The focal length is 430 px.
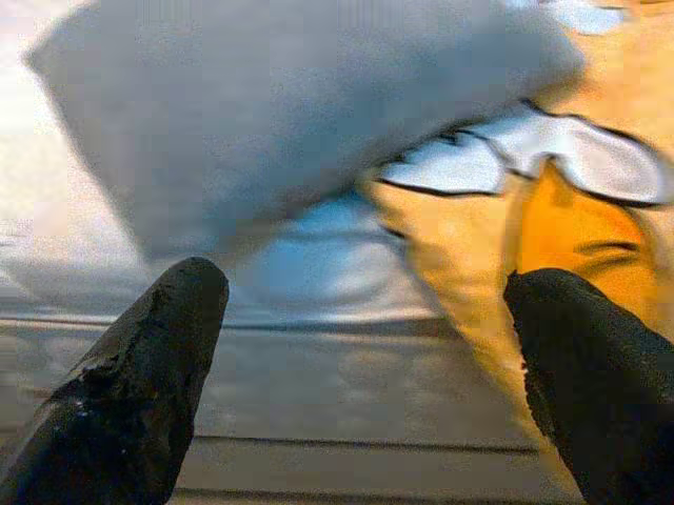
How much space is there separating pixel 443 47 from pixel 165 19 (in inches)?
6.78

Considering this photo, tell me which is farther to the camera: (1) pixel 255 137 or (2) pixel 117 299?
(2) pixel 117 299

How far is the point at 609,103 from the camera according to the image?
0.333 metres

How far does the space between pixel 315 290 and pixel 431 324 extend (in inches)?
3.55

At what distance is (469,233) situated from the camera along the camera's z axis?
0.284 meters

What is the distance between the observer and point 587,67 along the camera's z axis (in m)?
0.342

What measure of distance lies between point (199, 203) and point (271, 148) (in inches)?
1.90

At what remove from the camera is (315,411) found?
42.3cm

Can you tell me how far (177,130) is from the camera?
8.62 inches

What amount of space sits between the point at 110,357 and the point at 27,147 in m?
0.425

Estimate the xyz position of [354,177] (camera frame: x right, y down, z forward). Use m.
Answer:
(0.011, -0.048, 0.293)

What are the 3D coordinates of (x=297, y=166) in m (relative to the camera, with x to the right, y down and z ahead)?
(-0.023, -0.046, 0.244)

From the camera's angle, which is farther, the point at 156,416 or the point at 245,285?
the point at 245,285

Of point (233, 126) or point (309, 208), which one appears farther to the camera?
point (309, 208)

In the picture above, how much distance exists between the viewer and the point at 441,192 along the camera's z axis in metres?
0.302

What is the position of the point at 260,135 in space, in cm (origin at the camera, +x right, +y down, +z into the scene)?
(-4.1, -6.0, 22.7)

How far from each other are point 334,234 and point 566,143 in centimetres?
18.8

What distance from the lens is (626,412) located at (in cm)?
6.3

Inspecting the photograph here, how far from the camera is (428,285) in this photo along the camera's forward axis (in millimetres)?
312

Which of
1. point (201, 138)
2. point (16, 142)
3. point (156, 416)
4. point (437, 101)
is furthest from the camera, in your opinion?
point (16, 142)

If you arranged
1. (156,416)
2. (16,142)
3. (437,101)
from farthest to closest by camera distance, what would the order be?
(16,142), (437,101), (156,416)

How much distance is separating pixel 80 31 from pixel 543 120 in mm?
347

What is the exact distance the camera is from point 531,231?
0.918 ft
